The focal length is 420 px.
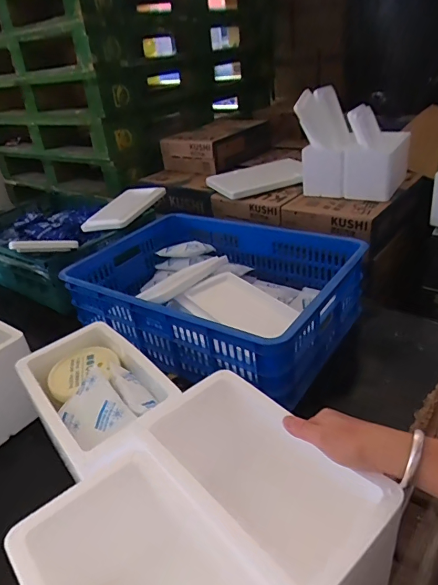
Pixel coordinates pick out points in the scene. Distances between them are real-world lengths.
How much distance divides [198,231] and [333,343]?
486 millimetres

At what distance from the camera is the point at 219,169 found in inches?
60.97

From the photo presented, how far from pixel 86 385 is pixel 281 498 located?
0.327 meters

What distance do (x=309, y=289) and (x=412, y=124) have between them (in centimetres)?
72.9

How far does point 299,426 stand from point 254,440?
0.107 meters

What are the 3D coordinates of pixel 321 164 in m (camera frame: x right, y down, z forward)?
(0.301, -0.373, 1.230)

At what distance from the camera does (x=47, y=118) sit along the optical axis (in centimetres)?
171.2

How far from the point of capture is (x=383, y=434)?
43.6cm

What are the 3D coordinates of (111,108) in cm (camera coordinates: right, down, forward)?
(-39.1, -66.6, 152.0)

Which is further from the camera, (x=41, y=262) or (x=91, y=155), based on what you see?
(x=91, y=155)

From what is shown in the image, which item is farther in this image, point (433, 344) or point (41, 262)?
point (41, 262)

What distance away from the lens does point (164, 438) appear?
1.877 ft

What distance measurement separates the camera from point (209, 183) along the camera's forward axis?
4.404 ft

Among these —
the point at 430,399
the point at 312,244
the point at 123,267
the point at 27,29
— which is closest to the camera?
the point at 430,399

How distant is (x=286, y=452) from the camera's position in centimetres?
57.0

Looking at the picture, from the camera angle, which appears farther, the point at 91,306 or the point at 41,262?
the point at 41,262

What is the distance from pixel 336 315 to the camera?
0.870 meters

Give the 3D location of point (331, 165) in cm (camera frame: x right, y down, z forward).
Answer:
(32.4, -36.5, 121.5)

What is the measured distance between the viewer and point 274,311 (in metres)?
0.855

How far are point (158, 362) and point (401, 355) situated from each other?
0.539 m

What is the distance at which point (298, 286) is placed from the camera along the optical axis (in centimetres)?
109.3

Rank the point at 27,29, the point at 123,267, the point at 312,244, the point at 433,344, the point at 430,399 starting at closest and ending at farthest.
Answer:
the point at 430,399 < the point at 433,344 < the point at 312,244 < the point at 123,267 < the point at 27,29

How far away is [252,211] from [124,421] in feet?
2.667
